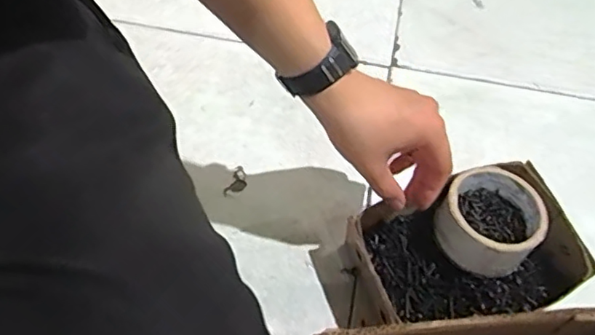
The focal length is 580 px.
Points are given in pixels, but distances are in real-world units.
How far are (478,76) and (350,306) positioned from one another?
324mm

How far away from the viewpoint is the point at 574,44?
70.9 centimetres

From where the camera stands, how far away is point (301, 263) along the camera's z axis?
556 millimetres

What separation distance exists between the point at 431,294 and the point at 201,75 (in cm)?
35.4

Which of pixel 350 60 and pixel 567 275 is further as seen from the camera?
pixel 567 275

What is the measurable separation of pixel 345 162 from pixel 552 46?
1.033 ft

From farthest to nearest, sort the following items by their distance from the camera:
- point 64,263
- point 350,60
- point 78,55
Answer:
point 350,60, point 78,55, point 64,263

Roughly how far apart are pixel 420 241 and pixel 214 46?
35.2 cm

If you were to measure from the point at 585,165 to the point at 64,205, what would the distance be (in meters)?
0.546

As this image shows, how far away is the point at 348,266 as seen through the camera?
0.556m

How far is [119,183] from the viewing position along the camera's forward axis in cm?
32.7

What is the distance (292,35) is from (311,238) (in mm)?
240

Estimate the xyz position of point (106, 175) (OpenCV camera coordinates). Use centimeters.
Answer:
(-10.7, 0.4, 32.4)

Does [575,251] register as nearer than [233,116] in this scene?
Yes

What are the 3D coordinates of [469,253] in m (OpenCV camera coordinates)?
(0.149, 0.074, 0.502)

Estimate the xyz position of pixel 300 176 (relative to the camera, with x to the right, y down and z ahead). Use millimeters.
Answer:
(3, 10, 606)

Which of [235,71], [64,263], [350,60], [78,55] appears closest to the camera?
[64,263]

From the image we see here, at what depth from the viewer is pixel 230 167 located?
610 mm

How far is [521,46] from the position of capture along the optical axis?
707mm

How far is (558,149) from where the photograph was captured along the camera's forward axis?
0.636 m

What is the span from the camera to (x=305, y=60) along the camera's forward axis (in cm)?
39.9

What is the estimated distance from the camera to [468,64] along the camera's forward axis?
0.689 metres
